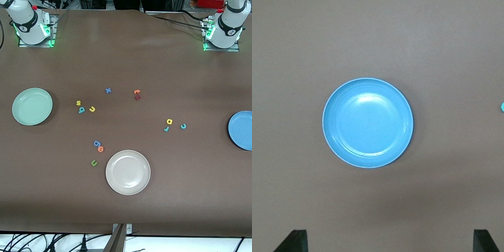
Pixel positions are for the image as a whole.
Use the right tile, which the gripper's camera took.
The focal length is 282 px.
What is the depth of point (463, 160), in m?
0.643
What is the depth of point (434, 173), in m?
0.649
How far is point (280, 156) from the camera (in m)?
0.652
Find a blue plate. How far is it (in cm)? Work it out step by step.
Location: (368, 124)
Endpoints: (322, 123), (413, 123)
Apparent size = 413 - 322 = 91 px
True size ~ 20.0 cm
Distance from the camera = focal length * true size / apparent size = 282 * 20.0 / 91 = 62.0 cm
